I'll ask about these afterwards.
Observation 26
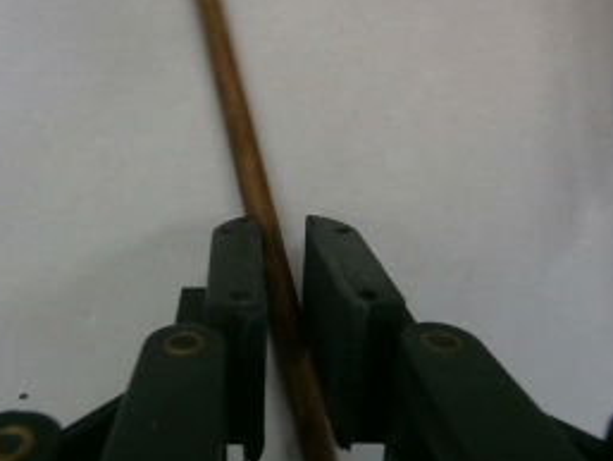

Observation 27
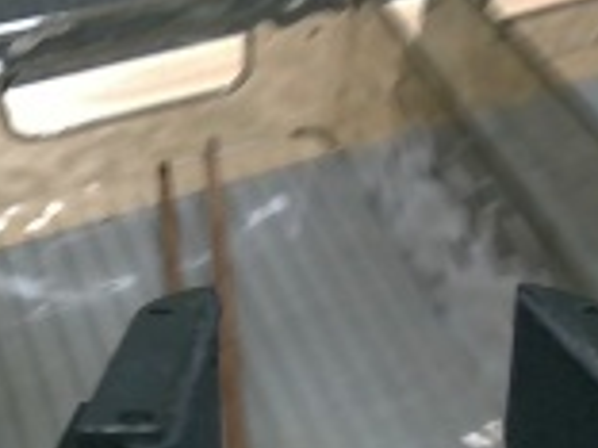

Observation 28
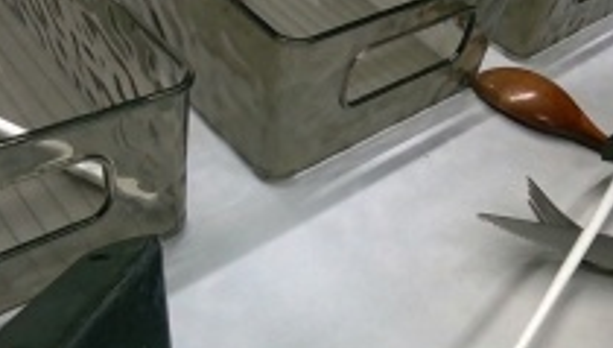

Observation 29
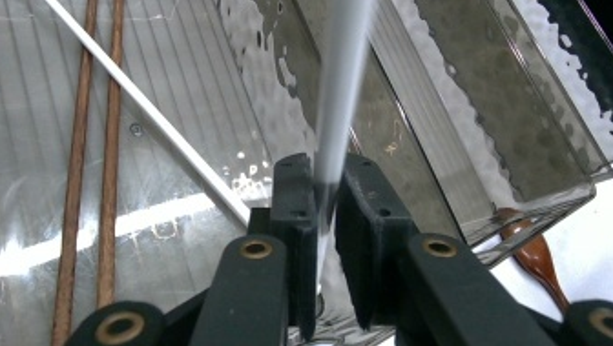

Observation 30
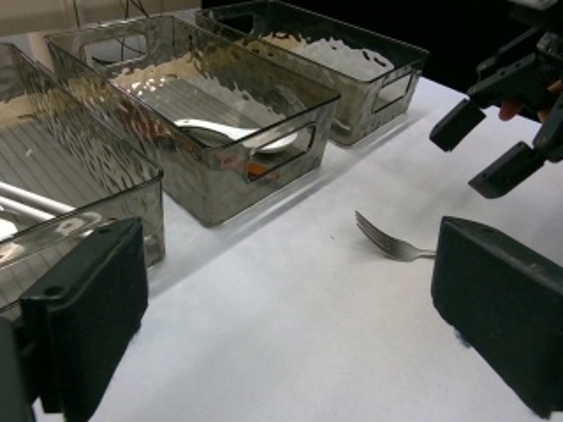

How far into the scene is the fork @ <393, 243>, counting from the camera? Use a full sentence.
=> The fork @ <393, 243> is at a depth of 31.5 cm.
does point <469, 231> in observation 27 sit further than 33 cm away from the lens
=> No.
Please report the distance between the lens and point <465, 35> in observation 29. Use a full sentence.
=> In camera coordinates, point <465, 35> in observation 29 has a depth of 32.4 cm.
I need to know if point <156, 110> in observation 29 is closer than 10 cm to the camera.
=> No.
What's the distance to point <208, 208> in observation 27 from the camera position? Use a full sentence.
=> The distance from the camera to point <208, 208> in observation 27 is 30.0 cm.
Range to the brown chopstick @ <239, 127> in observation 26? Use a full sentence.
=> The z-distance from the camera to the brown chopstick @ <239, 127> in observation 26 is 11.2 cm.
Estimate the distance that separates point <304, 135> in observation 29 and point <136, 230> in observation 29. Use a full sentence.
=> Point <304, 135> in observation 29 and point <136, 230> in observation 29 are 9.8 cm apart.
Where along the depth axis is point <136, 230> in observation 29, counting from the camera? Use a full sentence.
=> The estimated depth of point <136, 230> in observation 29 from the camera is 19.1 cm.
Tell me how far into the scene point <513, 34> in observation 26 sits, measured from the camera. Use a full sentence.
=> Measured from the camera, point <513, 34> in observation 26 is 12.6 cm away.
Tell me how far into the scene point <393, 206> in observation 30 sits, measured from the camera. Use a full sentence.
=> The distance from the camera to point <393, 206> in observation 30 comes out to 35.9 cm.
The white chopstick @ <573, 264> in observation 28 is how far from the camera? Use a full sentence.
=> The distance from the camera to the white chopstick @ <573, 264> in observation 28 is 25.3 cm.
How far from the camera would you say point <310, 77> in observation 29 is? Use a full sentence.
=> Relative to the camera, point <310, 77> in observation 29 sits at a depth of 19.9 cm.
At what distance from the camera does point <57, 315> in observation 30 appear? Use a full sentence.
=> From where the picture was taken, point <57, 315> in observation 30 is about 6.0 cm away.
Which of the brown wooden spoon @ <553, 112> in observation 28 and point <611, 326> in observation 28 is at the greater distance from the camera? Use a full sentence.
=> Given the brown wooden spoon @ <553, 112> in observation 28 and point <611, 326> in observation 28, the farther one from the lens is the brown wooden spoon @ <553, 112> in observation 28.
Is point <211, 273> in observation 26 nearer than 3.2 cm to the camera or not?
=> No.
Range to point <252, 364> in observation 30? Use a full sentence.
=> Relative to the camera, point <252, 364> in observation 30 sits at a depth of 22.7 cm.
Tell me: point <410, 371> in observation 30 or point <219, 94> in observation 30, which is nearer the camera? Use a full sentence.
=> Between point <410, 371> in observation 30 and point <219, 94> in observation 30, the one closer to the camera is point <410, 371> in observation 30.
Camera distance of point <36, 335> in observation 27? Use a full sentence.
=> Along the camera's viewing axis, point <36, 335> in observation 27 is 26.4 cm out.
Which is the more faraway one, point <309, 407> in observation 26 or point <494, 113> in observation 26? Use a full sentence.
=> Looking at point <309, 407> in observation 26 and point <494, 113> in observation 26, the one further back is point <494, 113> in observation 26.
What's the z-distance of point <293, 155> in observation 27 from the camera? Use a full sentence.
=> Along the camera's viewing axis, point <293, 155> in observation 27 is 32.1 cm out.
